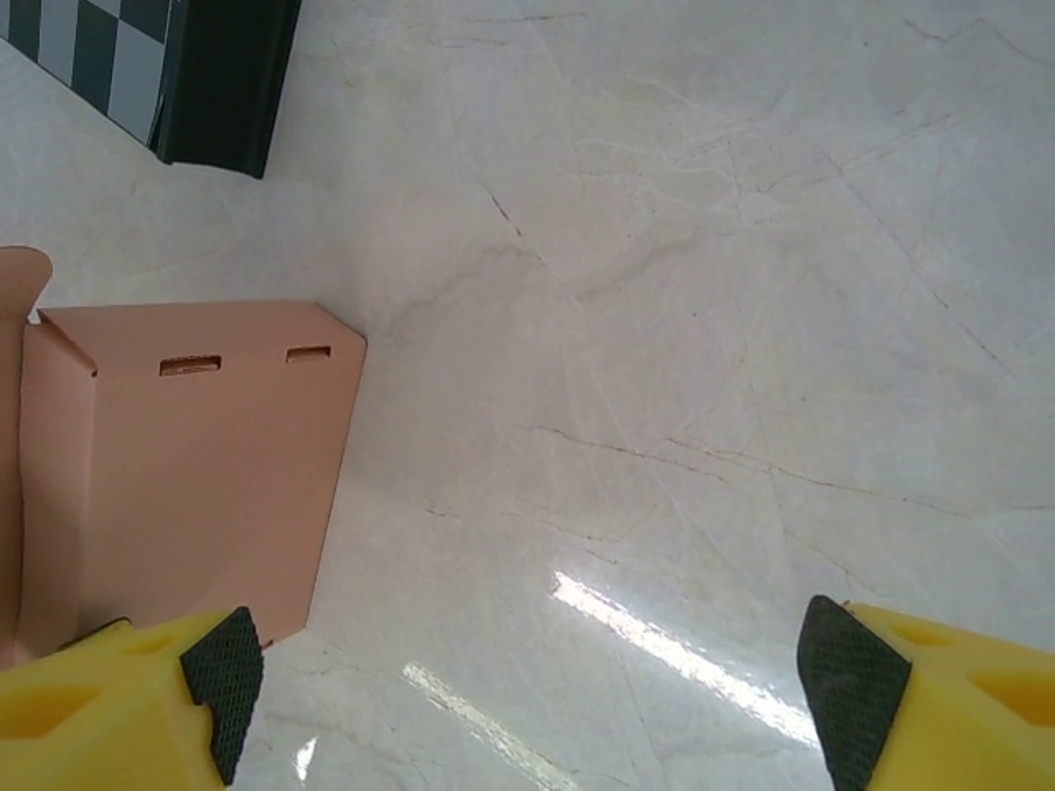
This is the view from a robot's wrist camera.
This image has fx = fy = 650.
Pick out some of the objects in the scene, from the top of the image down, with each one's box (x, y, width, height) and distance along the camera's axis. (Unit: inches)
1. black checkered chessboard: [0, 0, 170, 143], 10.8 in
2. brown cardboard box: [18, 302, 348, 354], 8.3 in

